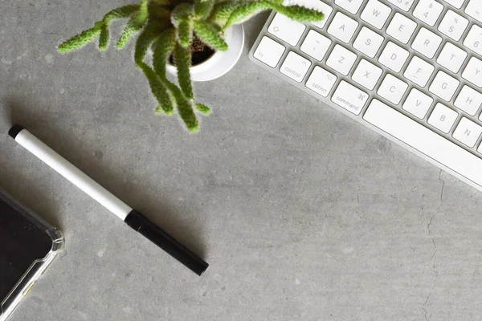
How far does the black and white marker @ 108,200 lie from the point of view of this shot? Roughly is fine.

Approximately 50cm

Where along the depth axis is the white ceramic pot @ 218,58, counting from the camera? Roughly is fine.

Approximately 45cm

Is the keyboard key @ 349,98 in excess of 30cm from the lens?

Yep

